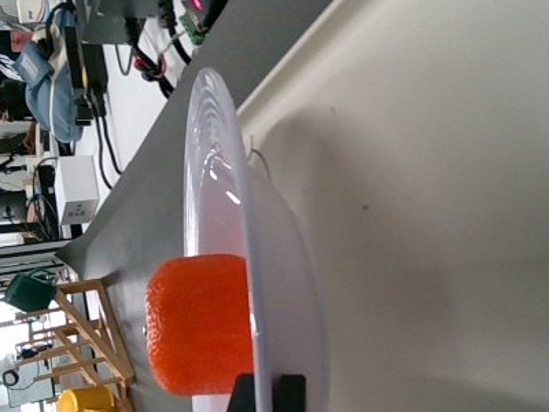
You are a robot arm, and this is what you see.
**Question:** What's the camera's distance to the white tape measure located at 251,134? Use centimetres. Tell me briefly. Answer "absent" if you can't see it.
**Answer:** absent

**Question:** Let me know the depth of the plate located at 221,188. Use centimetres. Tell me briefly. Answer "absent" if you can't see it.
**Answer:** The camera is 26.3 cm from the plate located at 221,188.

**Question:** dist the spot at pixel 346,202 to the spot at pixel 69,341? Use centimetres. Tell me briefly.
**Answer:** About 93.2 cm.

